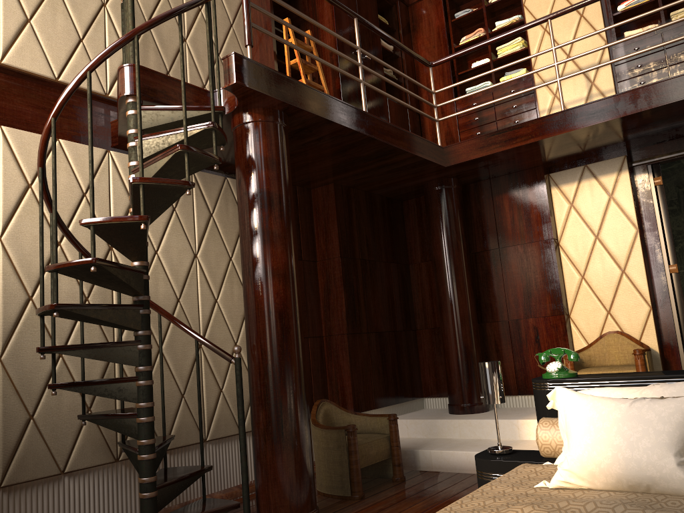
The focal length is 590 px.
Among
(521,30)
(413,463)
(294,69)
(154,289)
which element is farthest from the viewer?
(294,69)

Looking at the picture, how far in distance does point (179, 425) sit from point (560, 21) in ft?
14.1

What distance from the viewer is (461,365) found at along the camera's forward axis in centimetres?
474

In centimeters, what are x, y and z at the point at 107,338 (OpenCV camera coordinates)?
(-130, 45, 329)

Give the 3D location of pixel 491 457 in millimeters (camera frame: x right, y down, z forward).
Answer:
(632, 849, 2498)

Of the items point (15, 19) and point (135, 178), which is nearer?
point (135, 178)

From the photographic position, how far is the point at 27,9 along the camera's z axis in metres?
3.22

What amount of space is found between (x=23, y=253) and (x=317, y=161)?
2004mm

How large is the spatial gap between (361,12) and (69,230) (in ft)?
11.0

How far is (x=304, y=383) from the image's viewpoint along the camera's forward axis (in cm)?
310

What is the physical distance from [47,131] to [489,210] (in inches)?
140

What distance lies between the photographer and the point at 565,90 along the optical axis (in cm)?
484

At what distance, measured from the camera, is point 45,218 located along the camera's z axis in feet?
10.2

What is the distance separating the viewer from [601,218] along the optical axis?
4607 millimetres

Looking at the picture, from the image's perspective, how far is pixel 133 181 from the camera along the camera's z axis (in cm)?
250

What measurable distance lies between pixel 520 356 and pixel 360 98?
2.50m

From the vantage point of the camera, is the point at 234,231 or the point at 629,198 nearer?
the point at 234,231

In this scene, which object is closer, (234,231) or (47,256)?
(47,256)

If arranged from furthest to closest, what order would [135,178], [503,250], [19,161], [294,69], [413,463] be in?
[503,250] → [294,69] → [413,463] → [19,161] → [135,178]

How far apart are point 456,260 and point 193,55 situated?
8.36ft

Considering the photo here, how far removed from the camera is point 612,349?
437 centimetres

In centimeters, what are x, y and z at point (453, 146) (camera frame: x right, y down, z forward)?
(87, -85, 461)

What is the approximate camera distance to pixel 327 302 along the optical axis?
4738 millimetres
